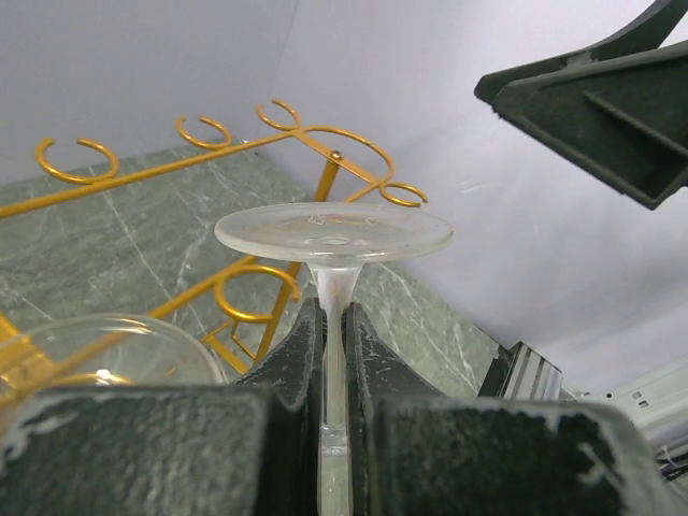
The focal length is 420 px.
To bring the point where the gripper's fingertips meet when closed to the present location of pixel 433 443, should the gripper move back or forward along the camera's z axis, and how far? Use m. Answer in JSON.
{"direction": "back", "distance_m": 0.112}

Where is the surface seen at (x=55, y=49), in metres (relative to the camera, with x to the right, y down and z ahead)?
(-0.363, -0.266, 0.525)

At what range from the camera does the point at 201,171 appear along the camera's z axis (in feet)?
2.583

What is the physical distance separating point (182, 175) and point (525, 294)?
65.9cm

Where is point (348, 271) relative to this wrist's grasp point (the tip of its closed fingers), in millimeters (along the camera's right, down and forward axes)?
(1, -15, -17)

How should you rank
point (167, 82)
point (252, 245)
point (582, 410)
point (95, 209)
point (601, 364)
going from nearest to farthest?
1. point (582, 410)
2. point (252, 245)
3. point (95, 209)
4. point (167, 82)
5. point (601, 364)

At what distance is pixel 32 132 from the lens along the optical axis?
1.878 feet

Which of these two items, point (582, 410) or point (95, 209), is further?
point (95, 209)

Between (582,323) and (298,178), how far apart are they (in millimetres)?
627

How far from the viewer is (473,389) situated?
2.206 ft

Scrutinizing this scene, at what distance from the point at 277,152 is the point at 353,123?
207 millimetres

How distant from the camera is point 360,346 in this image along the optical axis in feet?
0.369

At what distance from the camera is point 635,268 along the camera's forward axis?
659 millimetres

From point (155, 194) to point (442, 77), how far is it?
1.686 feet

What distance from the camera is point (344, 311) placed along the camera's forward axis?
0.132 metres

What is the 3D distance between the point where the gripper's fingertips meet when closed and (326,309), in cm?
2.2

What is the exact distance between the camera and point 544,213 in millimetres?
696

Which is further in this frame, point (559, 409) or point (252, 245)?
point (252, 245)

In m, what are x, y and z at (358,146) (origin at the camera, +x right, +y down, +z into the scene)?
(0.031, -0.224, 0.828)

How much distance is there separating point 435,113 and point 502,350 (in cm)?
44.6

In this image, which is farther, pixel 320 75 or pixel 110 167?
pixel 320 75

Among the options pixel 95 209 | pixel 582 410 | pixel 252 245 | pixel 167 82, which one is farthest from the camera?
pixel 167 82

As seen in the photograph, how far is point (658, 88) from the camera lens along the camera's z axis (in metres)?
0.166

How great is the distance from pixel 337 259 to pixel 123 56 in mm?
637

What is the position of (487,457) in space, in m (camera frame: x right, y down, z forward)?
(0.011, 0.015, 0.031)

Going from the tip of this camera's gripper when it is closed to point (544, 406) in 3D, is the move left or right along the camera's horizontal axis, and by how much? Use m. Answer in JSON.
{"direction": "right", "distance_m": 0.016}

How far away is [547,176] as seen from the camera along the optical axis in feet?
2.207
